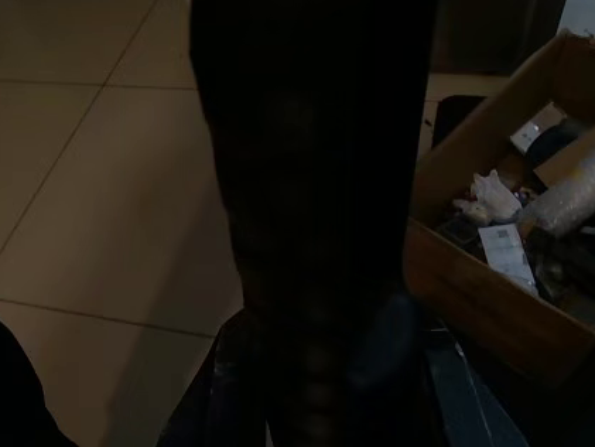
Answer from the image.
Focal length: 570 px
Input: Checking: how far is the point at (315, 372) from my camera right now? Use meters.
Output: 0.074
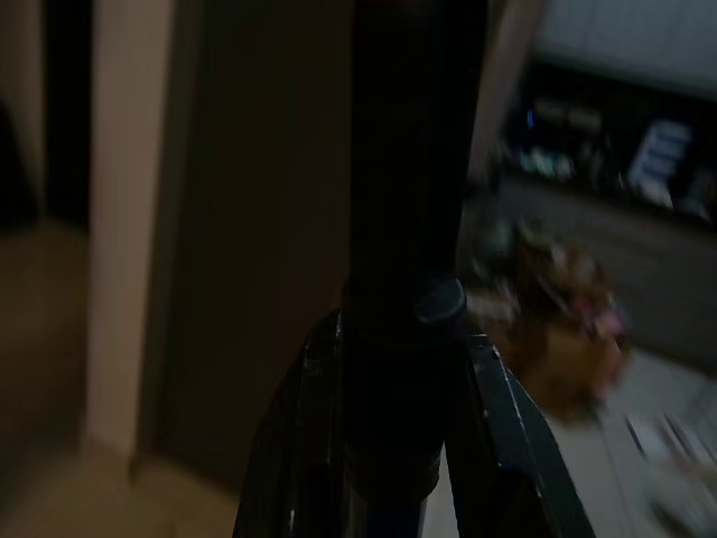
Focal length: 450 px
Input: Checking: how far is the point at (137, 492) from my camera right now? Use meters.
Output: 0.850
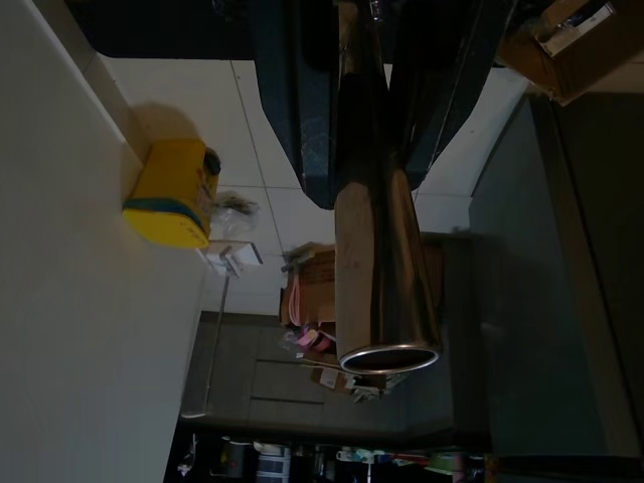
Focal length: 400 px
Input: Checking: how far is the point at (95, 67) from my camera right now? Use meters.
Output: 0.862
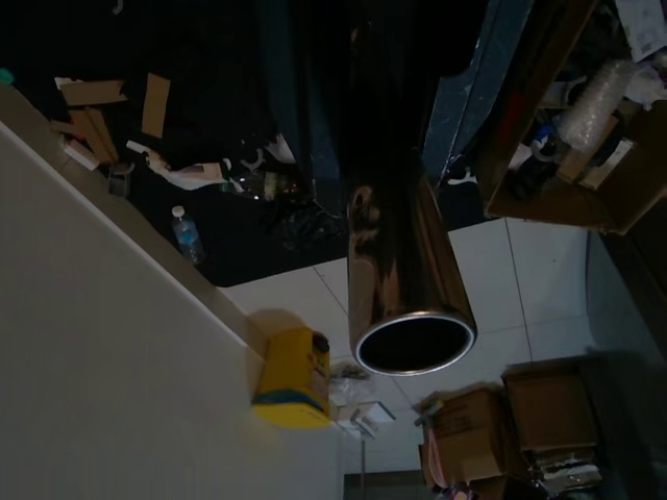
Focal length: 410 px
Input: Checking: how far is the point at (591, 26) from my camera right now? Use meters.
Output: 0.547
